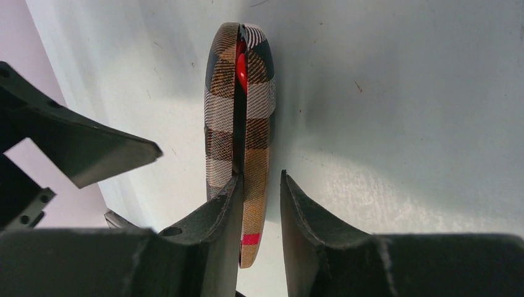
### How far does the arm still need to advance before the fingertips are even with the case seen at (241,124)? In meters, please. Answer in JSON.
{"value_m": 0.008}

